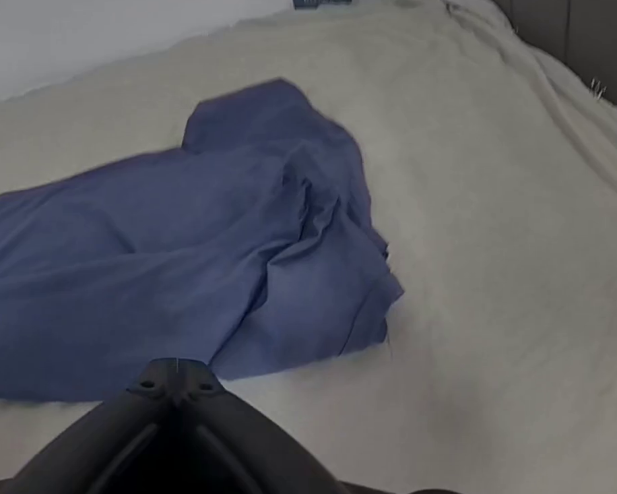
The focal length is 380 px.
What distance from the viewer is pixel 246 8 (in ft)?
3.16

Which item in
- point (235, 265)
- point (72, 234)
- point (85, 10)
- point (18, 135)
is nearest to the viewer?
point (235, 265)

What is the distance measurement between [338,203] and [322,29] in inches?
22.02

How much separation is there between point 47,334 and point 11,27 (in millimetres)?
1150

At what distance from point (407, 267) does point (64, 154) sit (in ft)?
1.79

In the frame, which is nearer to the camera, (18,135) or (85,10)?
(18,135)

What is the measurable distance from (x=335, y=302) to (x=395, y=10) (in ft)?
2.41

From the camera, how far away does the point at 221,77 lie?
0.63 m

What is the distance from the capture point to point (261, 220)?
35.4 cm

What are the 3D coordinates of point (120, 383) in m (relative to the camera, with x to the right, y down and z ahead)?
(-0.138, 0.112, 0.263)

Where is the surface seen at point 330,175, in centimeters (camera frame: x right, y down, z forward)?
(2.3, -7.1, 38.6)

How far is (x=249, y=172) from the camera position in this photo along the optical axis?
406mm

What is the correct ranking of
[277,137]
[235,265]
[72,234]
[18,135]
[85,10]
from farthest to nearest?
[85,10], [18,135], [277,137], [72,234], [235,265]

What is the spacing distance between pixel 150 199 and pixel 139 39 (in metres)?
0.85

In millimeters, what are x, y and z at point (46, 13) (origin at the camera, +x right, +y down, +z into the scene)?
(-752, -715, 806)

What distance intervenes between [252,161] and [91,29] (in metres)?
0.92

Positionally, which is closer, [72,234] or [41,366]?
[41,366]

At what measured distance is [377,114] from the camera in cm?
47.6

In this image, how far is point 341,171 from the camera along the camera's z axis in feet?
1.29

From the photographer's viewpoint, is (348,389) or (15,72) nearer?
(348,389)

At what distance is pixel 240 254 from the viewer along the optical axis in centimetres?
32.9

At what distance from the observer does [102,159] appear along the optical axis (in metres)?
0.49

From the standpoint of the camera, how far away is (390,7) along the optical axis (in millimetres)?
764
